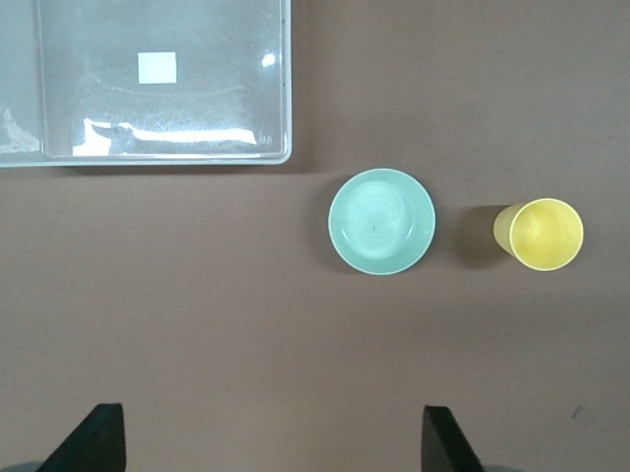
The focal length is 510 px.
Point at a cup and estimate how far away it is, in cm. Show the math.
Pixel: (540, 232)
Opposite edges: (532, 202), (547, 269)
Span in the image = sqrt((547 - 532)^2 + (269 - 202)^2) = 69 px
Actual span ≈ 8.0 cm
Distance from the camera = focal length * actual span / span in the image = 510 * 8.0 / 69 = 59.1 cm
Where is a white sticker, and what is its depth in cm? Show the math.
Pixel: (157, 66)
Opposite edges: (139, 67), (175, 67)
Span in the image = 175 - 139 = 36 px
Actual span ≈ 4.4 cm
Distance from the camera = focal length * actual span / span in the image = 510 * 4.4 / 36 = 62.3 cm
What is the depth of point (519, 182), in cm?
60.4
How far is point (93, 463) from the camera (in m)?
0.128
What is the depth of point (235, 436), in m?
0.647
